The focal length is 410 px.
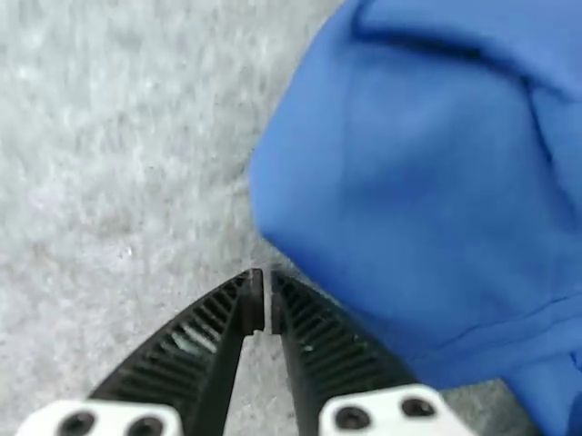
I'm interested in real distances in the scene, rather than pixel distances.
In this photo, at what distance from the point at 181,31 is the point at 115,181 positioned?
48mm

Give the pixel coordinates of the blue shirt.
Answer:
(418, 182)

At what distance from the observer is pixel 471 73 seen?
0.122m

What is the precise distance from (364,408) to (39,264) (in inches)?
4.13

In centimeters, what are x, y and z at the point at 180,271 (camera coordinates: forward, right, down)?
(13.0, -3.2, 1.8)

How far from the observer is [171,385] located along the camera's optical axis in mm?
83

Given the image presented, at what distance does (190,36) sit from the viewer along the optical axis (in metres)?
0.121

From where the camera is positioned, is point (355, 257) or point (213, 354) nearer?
point (213, 354)

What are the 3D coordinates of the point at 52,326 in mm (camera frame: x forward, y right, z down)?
(130, -72, 35)

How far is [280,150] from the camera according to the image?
0.121 m

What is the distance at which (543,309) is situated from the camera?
134mm

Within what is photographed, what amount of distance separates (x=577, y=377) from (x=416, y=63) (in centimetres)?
11.7

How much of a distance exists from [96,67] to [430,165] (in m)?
0.101

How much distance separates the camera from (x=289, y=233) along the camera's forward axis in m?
0.122

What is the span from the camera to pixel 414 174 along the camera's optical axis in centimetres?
12.2

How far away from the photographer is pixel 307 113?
12.0 centimetres

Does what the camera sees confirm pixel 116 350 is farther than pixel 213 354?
Yes

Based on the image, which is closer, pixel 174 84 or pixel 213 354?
pixel 213 354
